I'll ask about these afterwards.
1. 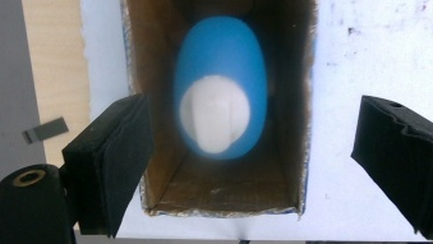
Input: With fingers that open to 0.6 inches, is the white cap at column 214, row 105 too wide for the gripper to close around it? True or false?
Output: True
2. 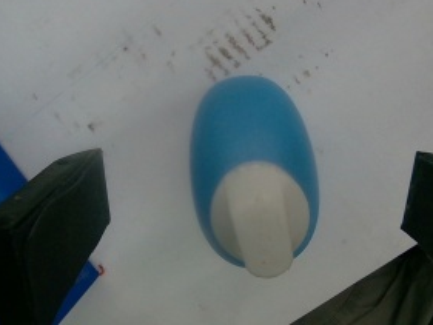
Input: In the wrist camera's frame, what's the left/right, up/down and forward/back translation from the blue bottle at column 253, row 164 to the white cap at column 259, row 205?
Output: Right by 0.0 inches, then down by 0.5 inches, then back by 0.5 inches
